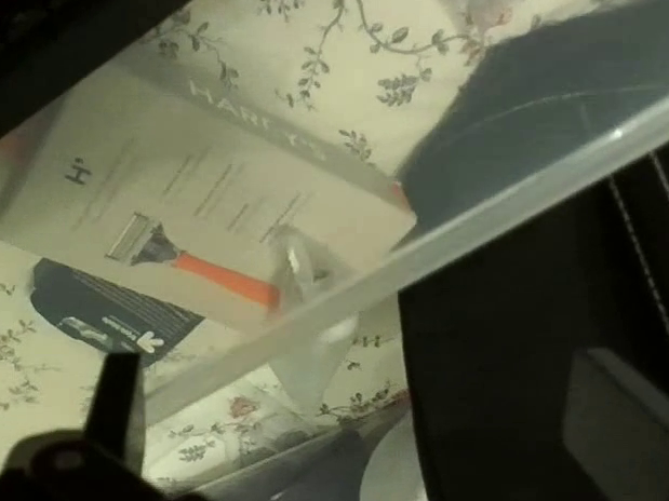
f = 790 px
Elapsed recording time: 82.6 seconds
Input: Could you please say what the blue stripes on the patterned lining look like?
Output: It has no blue stripes; the pattern is floral.
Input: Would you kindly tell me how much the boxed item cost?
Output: Sorry, the photo doesn't show its price.
Input: How far from the camera would you say the dark printed card at pixel column 110, row 309 is? Answer in metres.
Output: 0.458
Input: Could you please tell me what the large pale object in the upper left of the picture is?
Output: It is a Harry's box with a picture of a razor on it.
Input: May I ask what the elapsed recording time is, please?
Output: 82.6 seconds
Input: Distance from the dark printed card at pixel column 110, row 309 to the spot at column 87, row 343? Answer in metres.
Output: 0.037
Input: The black bar at pixel column 2, row 92 is how far from the camera? Answer in metres.
Output: 0.257
